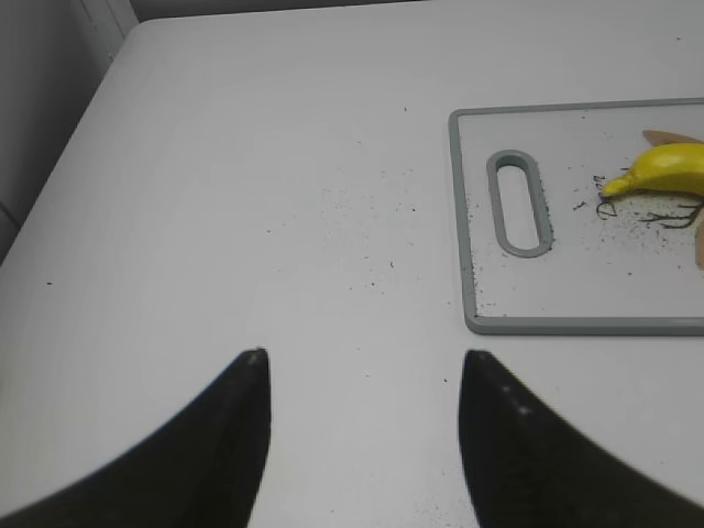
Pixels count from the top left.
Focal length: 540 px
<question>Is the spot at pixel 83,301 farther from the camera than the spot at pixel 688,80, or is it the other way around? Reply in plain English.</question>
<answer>Between the spot at pixel 83,301 and the spot at pixel 688,80, the greater distance from the camera belongs to the spot at pixel 688,80.</answer>
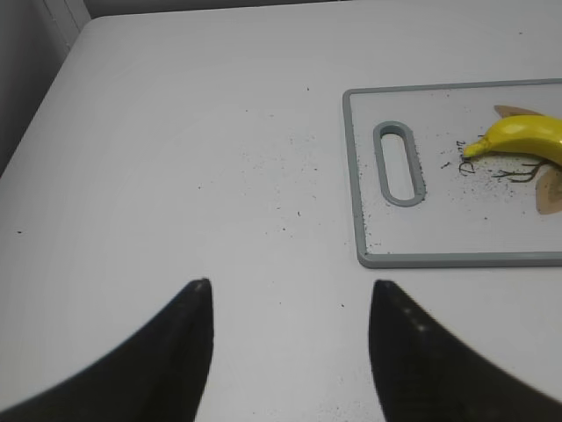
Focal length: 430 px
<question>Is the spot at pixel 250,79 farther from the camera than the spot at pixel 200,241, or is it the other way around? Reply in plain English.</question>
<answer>Between the spot at pixel 250,79 and the spot at pixel 200,241, the greater distance from the camera belongs to the spot at pixel 250,79.</answer>
